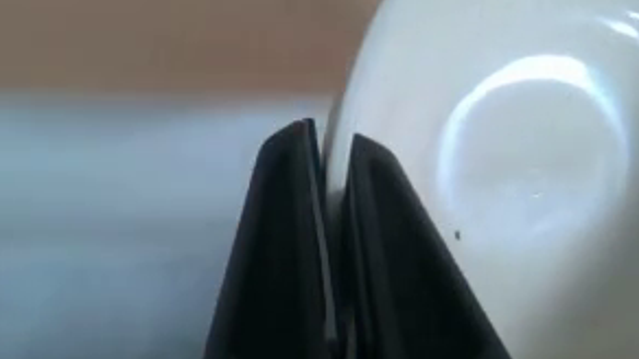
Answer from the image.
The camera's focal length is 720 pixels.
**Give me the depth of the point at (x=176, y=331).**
938 mm or so.

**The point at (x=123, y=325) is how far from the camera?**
Close to 917 mm.

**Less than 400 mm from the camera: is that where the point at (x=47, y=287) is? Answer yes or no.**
no

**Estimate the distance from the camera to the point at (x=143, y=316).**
Maybe 926 mm.

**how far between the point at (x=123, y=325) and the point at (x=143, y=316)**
I'd say 27 mm.

